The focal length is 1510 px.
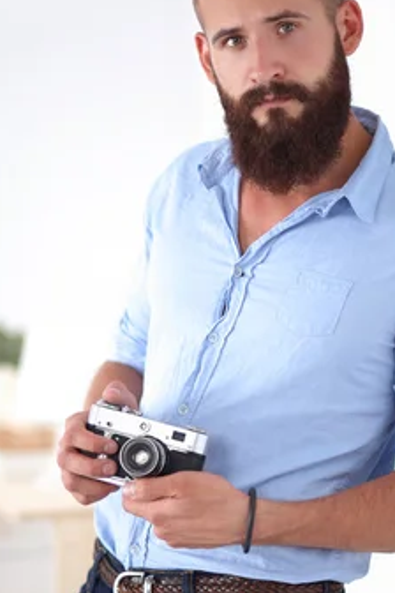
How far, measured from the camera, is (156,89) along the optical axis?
4.82 metres

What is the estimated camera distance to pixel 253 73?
62.3 inches

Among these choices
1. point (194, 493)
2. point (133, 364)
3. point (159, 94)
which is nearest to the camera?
point (194, 493)

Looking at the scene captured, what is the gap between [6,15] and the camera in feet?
15.8

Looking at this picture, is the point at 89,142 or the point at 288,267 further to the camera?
the point at 89,142

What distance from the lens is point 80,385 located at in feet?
9.04

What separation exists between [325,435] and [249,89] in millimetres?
371

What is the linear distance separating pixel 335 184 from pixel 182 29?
3.16m

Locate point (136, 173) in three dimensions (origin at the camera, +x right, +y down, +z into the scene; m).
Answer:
(-0.20, -0.39, 4.86)

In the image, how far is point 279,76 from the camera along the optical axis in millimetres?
1577

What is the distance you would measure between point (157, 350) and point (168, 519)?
0.96 ft

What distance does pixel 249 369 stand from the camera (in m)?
1.58

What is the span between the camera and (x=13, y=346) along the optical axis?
3735 millimetres

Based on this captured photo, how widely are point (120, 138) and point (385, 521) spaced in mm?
3496

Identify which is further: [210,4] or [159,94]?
[159,94]

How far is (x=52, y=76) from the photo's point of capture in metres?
4.85

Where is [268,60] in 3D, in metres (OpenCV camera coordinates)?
(0.07, -0.24, 1.57)

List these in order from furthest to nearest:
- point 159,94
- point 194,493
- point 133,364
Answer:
point 159,94 > point 133,364 > point 194,493

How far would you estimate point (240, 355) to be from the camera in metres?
1.59

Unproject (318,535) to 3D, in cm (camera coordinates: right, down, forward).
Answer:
(12, 24, 148)

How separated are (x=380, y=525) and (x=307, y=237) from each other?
0.32 metres

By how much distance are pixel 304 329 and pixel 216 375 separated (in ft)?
0.37
